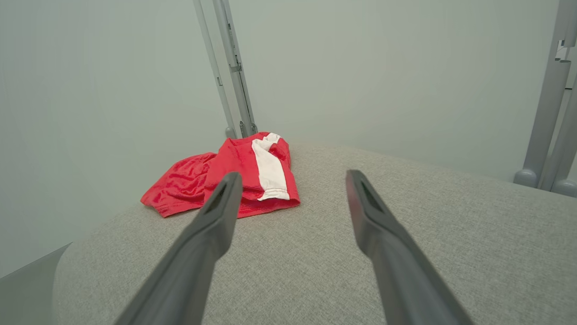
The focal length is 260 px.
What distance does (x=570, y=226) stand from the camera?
252 millimetres

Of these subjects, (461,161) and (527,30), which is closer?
(527,30)

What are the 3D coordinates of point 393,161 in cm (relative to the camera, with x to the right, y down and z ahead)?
(17.3, -0.1, 43.1)

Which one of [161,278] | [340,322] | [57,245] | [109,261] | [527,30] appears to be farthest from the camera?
[57,245]

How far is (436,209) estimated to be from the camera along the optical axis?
11.90 inches

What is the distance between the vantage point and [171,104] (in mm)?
995

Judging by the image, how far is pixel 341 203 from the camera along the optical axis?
33.7 centimetres

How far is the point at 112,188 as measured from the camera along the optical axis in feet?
3.073

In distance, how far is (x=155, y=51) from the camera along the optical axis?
2.990 ft

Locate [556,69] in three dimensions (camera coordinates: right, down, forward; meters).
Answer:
(0.500, -0.173, 0.467)

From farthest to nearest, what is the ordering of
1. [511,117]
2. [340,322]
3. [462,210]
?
1. [511,117]
2. [462,210]
3. [340,322]

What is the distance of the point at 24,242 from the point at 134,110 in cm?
56.4

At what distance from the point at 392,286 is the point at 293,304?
0.609ft

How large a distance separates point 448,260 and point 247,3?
101.6cm

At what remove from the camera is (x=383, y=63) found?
0.693 meters

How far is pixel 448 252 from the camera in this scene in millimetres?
243

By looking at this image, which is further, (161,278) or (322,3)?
(322,3)

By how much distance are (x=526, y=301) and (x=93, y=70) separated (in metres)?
1.093

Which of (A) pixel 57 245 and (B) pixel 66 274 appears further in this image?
(A) pixel 57 245

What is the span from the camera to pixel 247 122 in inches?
48.96

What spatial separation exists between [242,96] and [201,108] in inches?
7.96

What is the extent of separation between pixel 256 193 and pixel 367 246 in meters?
0.283

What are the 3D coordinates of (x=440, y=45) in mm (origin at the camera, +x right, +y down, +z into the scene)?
(345, -267, 585)
